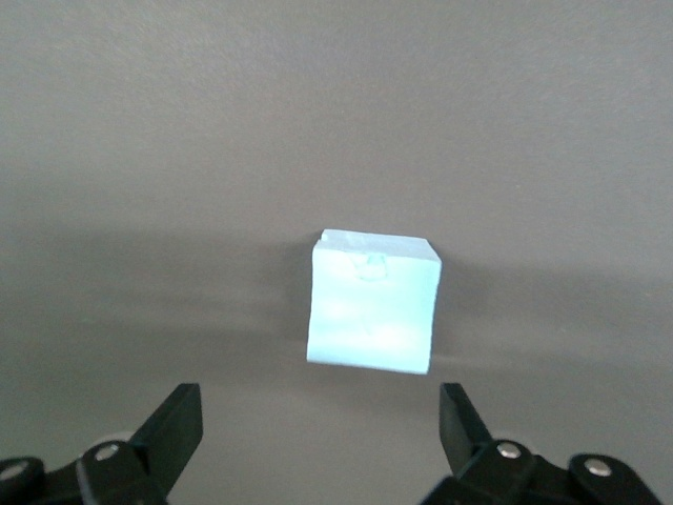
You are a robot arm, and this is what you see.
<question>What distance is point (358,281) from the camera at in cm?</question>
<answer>19.6 cm</answer>
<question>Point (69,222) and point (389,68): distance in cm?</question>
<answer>21.1 cm</answer>
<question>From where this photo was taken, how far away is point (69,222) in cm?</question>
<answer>24.7 cm</answer>
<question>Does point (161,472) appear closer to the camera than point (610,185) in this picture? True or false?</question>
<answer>true</answer>
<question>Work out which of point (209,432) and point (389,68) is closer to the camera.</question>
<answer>point (389,68)</answer>
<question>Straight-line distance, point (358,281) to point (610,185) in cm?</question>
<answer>15.9 cm</answer>
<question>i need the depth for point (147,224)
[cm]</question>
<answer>24.6 cm</answer>
